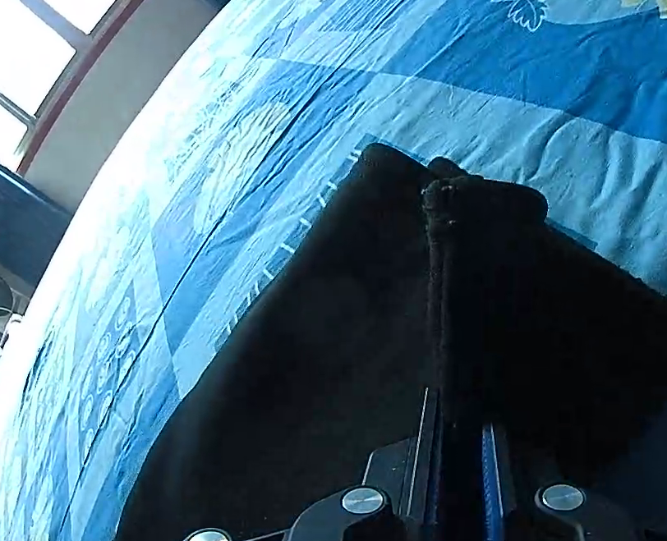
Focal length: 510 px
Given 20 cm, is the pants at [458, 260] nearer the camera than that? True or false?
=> True.
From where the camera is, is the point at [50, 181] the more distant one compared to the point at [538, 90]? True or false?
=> True.
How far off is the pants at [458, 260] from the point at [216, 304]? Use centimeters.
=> About 23.0 cm.
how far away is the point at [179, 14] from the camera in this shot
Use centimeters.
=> About 273.9 cm.
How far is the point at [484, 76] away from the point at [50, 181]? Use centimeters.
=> About 328.6 cm.
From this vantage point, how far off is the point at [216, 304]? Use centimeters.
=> About 30.8 cm.
